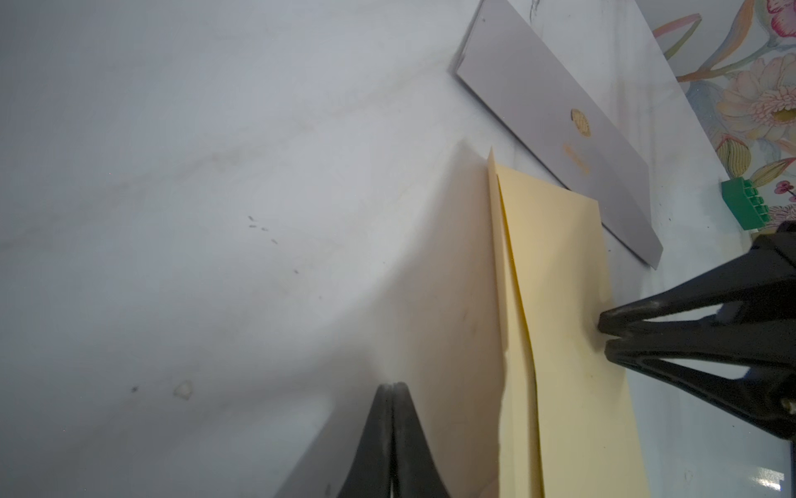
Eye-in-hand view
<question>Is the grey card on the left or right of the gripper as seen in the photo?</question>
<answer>right</answer>
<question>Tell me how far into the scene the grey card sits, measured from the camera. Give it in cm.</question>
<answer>Depth: 20.6cm.</answer>
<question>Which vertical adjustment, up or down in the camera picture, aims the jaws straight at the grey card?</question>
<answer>It has to go up to point at the grey card.</answer>
